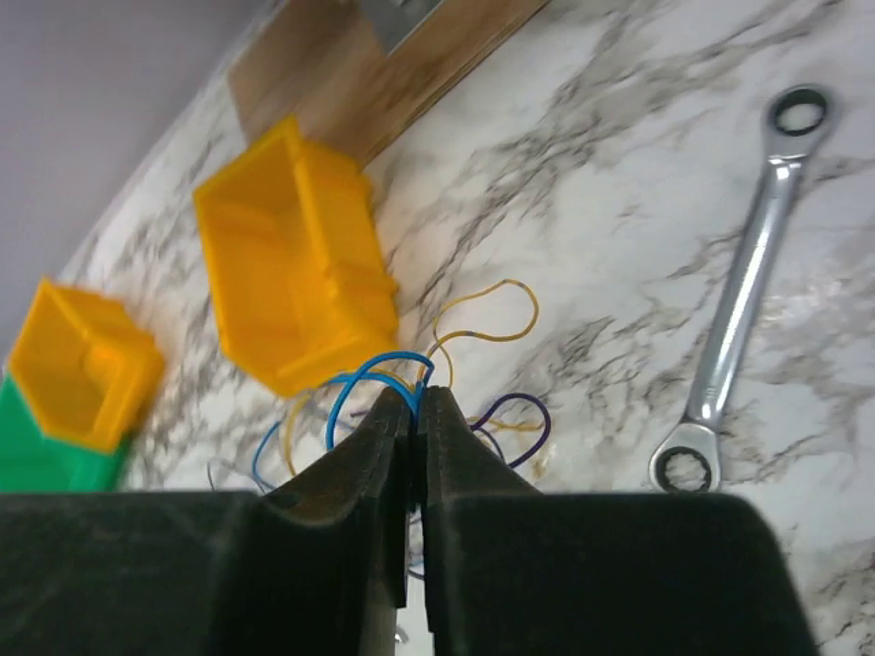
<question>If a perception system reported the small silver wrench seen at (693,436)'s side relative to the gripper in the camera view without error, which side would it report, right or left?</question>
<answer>right</answer>
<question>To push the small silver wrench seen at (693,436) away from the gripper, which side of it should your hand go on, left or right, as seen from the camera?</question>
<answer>left</answer>
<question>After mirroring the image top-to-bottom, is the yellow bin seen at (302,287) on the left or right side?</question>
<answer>left</answer>
